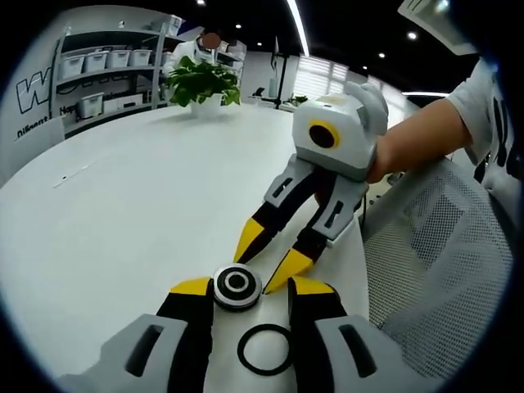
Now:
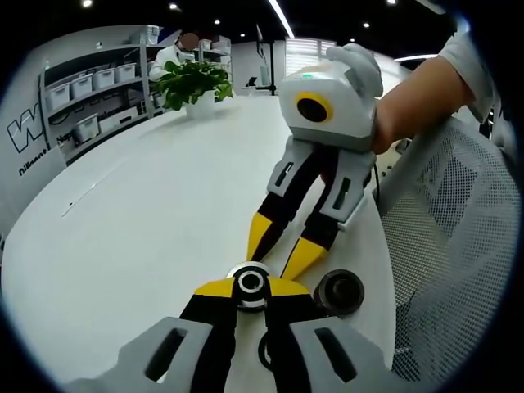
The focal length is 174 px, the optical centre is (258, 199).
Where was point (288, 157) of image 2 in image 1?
[289, 173]
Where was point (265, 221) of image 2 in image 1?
[257, 227]
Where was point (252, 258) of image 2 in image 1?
[239, 260]
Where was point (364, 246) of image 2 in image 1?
[345, 265]
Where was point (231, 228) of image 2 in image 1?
[222, 230]
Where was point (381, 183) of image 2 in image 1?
[367, 210]
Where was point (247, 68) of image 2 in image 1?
[257, 77]
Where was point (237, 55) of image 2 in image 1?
[250, 62]
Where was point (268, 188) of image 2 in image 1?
[265, 198]
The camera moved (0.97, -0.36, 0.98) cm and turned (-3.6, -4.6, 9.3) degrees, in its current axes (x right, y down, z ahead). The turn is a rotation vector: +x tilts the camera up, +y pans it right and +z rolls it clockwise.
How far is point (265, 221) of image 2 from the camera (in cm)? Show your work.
In image 1: (257, 227)
Lens distortion: small
With the camera's turn undone = (257, 227) rotated by (3.6, 4.6, -9.3) degrees = (275, 215)
Disparity in x = 275 - 265 = 10 px
Pixels from centre = 275 - 258 = 17 px
Depth = (focal length * move right - pixels from centre * move ahead) / disparity = (174 * 0.97 - 17 * 0.98) / 10 = (168.78 - 16.66) / 10 = 152.12 / 10 = 15.2 cm
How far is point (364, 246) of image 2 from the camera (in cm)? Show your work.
In image 1: (345, 265)
Lens distortion: too large to triangulate
Depth by eye: about 16.6 cm
